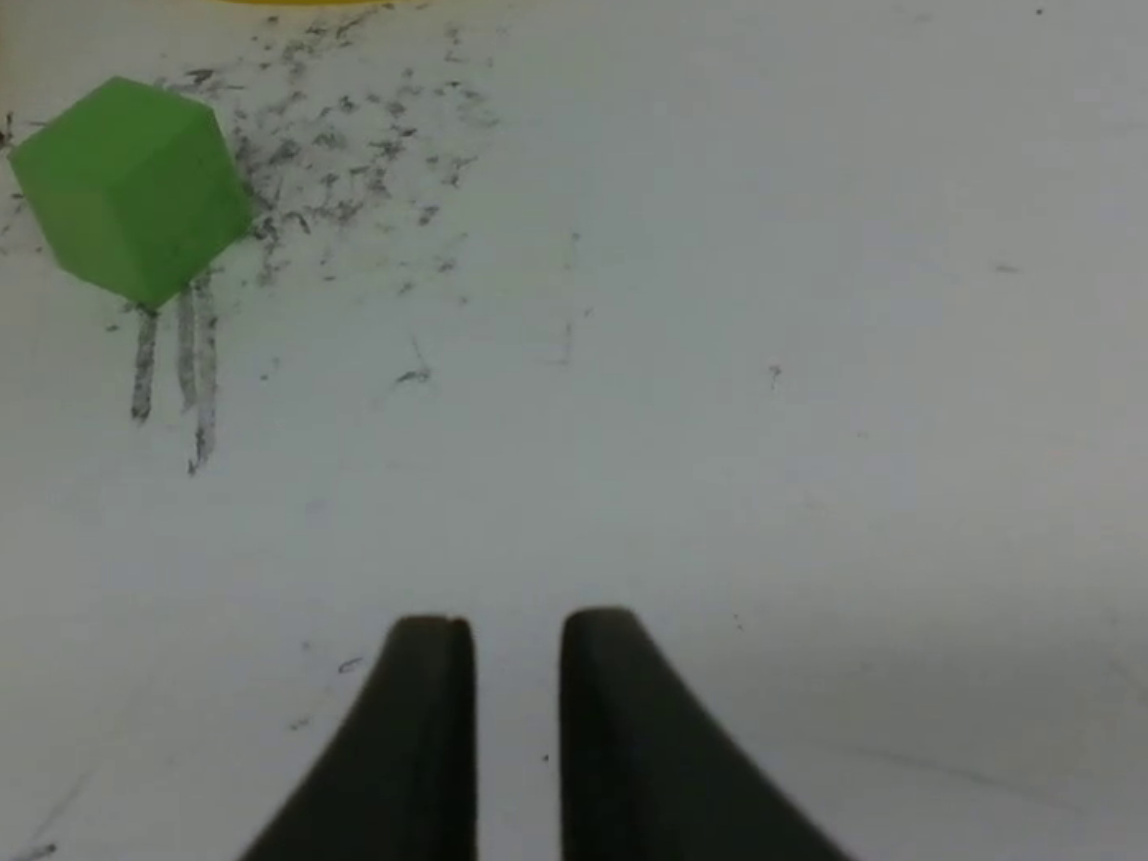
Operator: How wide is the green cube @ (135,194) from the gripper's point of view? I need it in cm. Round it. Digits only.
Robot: 5
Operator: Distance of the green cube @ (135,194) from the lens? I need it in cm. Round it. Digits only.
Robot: 33
